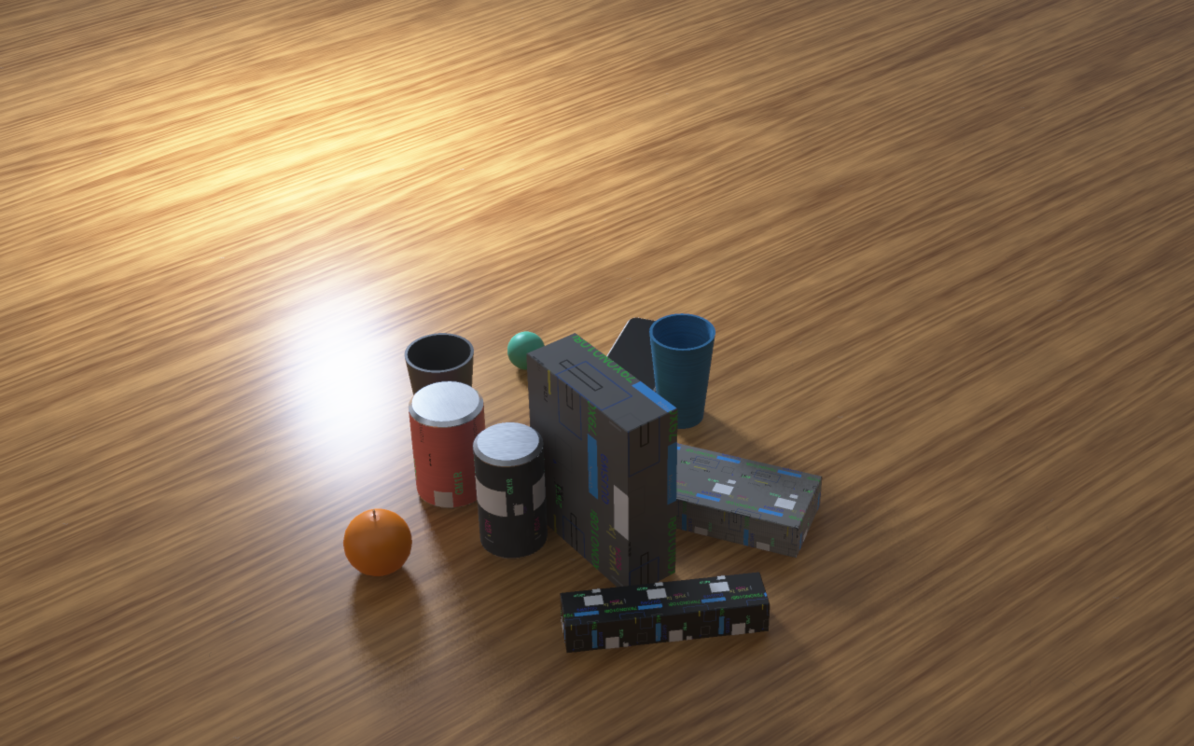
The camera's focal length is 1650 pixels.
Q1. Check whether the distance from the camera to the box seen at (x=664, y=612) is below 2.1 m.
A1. Yes.

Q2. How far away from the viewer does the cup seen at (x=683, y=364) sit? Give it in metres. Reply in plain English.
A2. Maybe 1.70 m.

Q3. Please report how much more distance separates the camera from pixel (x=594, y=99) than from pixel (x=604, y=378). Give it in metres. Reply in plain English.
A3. Close to 0.91 m.

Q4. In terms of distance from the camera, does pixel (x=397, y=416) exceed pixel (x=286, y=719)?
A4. Yes.

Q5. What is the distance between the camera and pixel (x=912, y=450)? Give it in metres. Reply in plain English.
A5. It's roughly 1.72 m from the lens.

